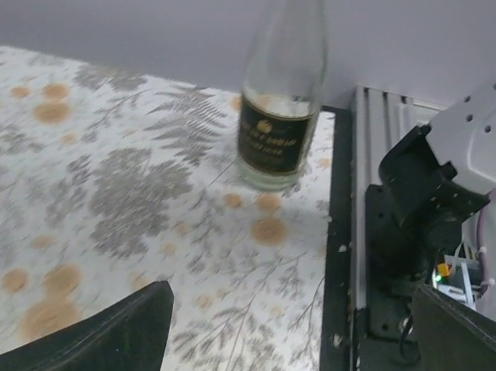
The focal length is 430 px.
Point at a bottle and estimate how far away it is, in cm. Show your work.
Location: (284, 75)
Opposite edges: (243, 86), (322, 97)
Size in the image = sqrt((322 - 243)**2 + (97 - 86)**2) = 80 px
Real size ~ 7.8 cm
Distance = focal length * real size / size in the image = 430 * 7.8 / 80 = 41.9 cm
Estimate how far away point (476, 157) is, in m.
0.316
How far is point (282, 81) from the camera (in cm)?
39.1
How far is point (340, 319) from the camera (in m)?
0.428
